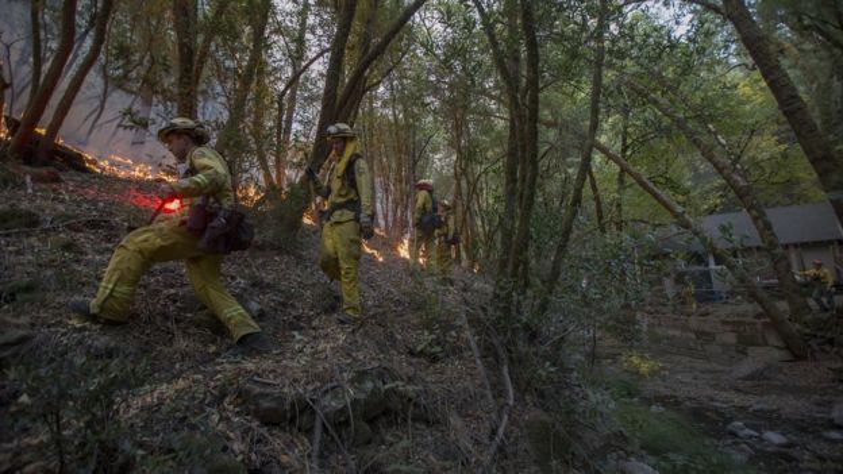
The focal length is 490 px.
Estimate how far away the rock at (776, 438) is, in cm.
596.7
